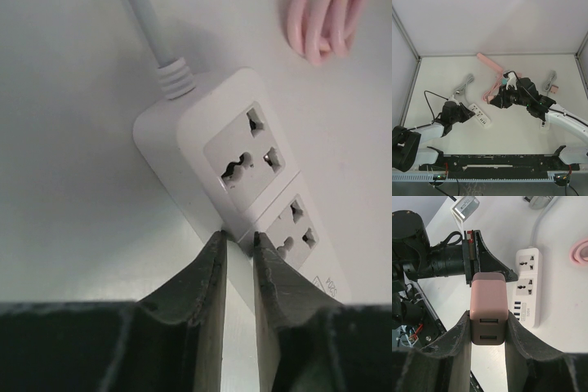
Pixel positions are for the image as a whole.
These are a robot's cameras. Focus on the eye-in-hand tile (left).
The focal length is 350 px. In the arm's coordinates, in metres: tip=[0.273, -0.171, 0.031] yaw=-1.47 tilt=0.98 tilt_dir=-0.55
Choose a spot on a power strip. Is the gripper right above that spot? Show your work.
Power strip: at (246, 171)
Going straight down, the gripper lands at: (205, 228)
Error right in the image ≈ -0.002 m
Error up in the image ≈ 0.029 m
Image right, in the arm's axes = (cos(yaw), sin(yaw)) = (cos(-1.47), sin(-1.47)) = (0.101, -0.995)
Image up, in the arm's axes = (-sin(yaw), cos(yaw)) = (0.995, 0.101)
Move = error right × image right + error up × image up = -0.002 × (0.101, -0.995) + 0.029 × (0.995, 0.101) = (0.029, 0.005) m
New position = tip + move = (0.273, -0.171) + (0.029, 0.005) = (0.302, -0.166) m
Length of the move = √(0.029² + 0.005²) = 0.029 m
Lined up (within 0.02 m)? 0.029 ≥ 0.02, so no
